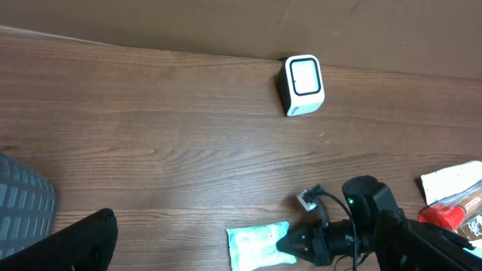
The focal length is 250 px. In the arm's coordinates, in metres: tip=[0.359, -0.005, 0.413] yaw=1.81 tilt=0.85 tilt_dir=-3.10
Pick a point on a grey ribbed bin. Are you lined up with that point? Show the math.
Grey ribbed bin: pixel (27, 193)
Going straight down, the gripper lands at: (194, 228)
Error right in the image ≈ -0.241 m
Error up in the image ≈ 0.042 m
Image right, in the arm's axes = (cos(yaw), sin(yaw)) = (cos(1.81), sin(1.81)) = (-0.237, 0.972)
Image up, in the arm's axes = (-sin(yaw), cos(yaw)) = (-0.972, -0.237)
Move = error right * image right + error up * image up = -0.241 * (-0.237, 0.972) + 0.042 * (-0.972, -0.237) = (0.016, -0.244) m
Goal = tip + move = (0.359, -0.005) + (0.016, -0.244) = (0.375, -0.249) m
Length of the move = sqrt(0.016^2 + (-0.244)^2) = 0.245 m
Lined up (within 0.02 m)? 0.245 >= 0.02, so no
